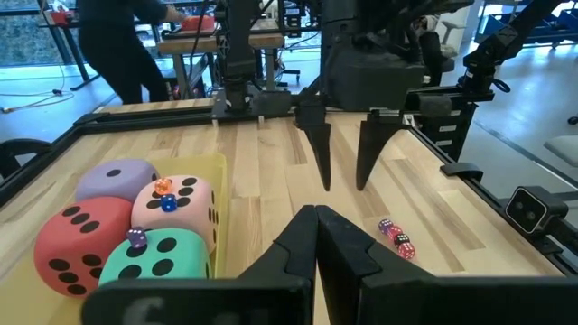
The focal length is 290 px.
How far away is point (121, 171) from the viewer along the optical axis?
37.2 cm

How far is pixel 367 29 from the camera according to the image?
0.245m

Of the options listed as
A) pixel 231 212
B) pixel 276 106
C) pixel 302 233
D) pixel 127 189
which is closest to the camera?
pixel 302 233

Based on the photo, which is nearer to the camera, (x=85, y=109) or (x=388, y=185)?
(x=388, y=185)

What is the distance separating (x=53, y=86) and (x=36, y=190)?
4320 millimetres

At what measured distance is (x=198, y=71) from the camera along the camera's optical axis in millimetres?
2426

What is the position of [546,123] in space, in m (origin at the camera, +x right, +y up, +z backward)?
(2.239, 0.367, -2.533)

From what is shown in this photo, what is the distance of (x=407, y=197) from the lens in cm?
43.2

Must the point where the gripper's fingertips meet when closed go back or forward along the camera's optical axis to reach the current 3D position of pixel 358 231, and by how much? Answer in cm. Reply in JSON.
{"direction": "back", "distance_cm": 2.8}

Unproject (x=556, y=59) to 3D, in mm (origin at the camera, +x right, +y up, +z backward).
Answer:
(3921, 1565, -4276)

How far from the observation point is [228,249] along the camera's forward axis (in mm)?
361

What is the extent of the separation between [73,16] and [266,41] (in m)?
3.108

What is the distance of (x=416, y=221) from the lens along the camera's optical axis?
1.276ft

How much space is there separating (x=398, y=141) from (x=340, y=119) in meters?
0.153

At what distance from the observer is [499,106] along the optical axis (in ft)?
9.471

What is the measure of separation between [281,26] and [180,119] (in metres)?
1.660

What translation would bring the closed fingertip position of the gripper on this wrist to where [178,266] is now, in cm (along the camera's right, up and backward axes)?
(-10.3, -6.5, -13.1)

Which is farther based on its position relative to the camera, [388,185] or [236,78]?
[236,78]

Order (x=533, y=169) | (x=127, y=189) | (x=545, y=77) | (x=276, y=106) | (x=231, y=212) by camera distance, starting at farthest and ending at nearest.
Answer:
1. (x=545, y=77)
2. (x=533, y=169)
3. (x=231, y=212)
4. (x=127, y=189)
5. (x=276, y=106)

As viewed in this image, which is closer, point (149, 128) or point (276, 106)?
point (276, 106)

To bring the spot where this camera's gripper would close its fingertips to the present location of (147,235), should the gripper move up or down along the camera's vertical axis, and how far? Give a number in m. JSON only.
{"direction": "down", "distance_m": 0.046}

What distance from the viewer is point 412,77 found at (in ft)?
0.678

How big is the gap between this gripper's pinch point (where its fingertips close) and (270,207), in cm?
32.3

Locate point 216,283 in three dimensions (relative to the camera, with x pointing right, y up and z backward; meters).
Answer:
(-0.009, -0.014, -0.035)

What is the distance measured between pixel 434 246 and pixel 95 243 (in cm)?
36.8

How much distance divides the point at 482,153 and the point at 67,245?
98.65 inches

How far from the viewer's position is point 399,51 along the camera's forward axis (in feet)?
0.760
